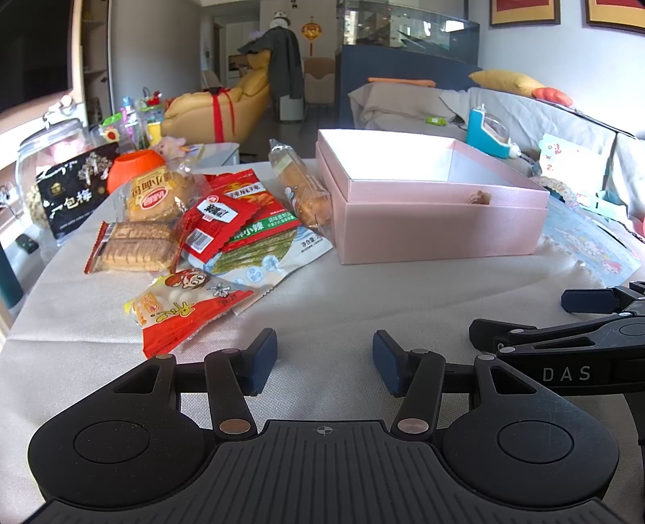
is the wrapped roll at pixel x=302, y=194 more distant from the lens than the open pink box at pixel x=440, y=226
Answer yes or no.
yes
Give me the depth of the biscuit pack at pixel x=133, y=246.
0.204 m
Looking at this photo, what's the depth of the bun at pixel x=161, y=196?
0.249 m
Camera-wise, the spot at pixel x=312, y=295 or the orange cup at pixel x=133, y=169, which is closer?
the spot at pixel x=312, y=295
Determine whether the spot at pixel x=205, y=225 is positioned farther from the camera than the spot at pixel x=208, y=116. Answer yes or no.
no
which one closer to camera, the spot at pixel x=233, y=405 or the spot at pixel x=135, y=298?
the spot at pixel x=233, y=405
From the camera, how far is the spot at pixel x=115, y=84?
2.066 m
